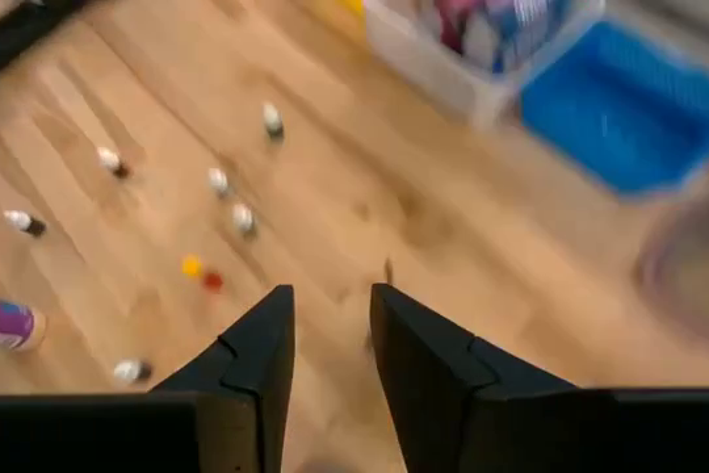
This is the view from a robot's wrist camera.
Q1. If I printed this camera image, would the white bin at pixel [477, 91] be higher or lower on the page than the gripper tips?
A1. higher

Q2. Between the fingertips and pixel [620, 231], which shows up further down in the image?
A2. the fingertips

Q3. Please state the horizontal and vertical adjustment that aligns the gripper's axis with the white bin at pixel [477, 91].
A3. 15.2 cm right / 4.0 cm up

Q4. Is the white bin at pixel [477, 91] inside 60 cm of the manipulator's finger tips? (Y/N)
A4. Y

